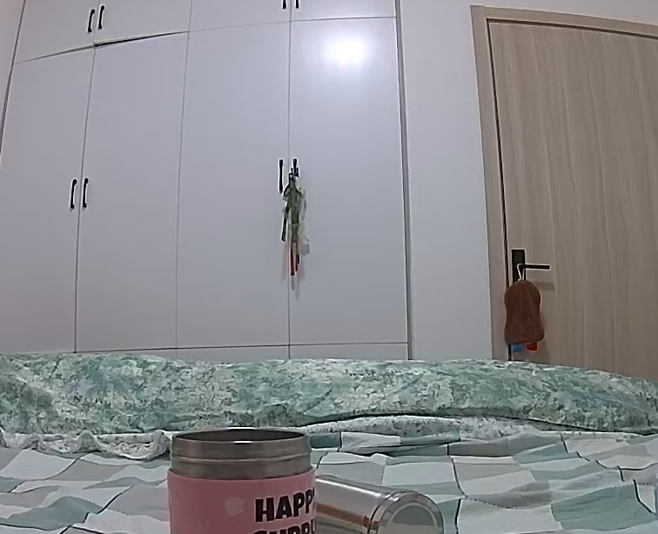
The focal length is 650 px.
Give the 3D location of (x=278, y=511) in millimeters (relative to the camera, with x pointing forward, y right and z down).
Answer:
(311, -27, 122)

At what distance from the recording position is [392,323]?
92.65 inches

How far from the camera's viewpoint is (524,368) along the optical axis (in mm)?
1273

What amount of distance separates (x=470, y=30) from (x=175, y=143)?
50.30 inches

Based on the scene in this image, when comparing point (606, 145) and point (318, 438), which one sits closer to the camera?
point (318, 438)

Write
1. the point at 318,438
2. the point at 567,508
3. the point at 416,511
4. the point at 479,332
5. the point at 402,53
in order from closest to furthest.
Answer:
the point at 416,511, the point at 567,508, the point at 318,438, the point at 479,332, the point at 402,53

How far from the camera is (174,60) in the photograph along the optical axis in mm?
2601

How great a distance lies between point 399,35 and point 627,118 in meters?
0.98

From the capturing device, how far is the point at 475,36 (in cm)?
253.9

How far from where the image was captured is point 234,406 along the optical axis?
1.18 m

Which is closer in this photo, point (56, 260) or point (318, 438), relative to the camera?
point (318, 438)

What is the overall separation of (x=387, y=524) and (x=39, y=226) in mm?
2459

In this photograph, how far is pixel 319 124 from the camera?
98.58 inches

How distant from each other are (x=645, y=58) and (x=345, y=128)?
133.8 cm

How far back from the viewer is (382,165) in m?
2.46

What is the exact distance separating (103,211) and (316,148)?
2.879ft

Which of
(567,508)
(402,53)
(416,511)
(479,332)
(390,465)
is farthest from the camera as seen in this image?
(402,53)

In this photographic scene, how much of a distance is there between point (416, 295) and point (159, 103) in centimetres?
129.6

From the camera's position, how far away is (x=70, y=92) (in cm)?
261.8

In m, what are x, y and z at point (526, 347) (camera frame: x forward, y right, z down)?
(2.283, 0.717, 0.280)

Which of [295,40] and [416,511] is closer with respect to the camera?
[416,511]

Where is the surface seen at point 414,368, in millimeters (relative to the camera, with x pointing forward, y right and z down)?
(1231, 164, 193)

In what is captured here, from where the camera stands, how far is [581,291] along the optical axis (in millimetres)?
2330
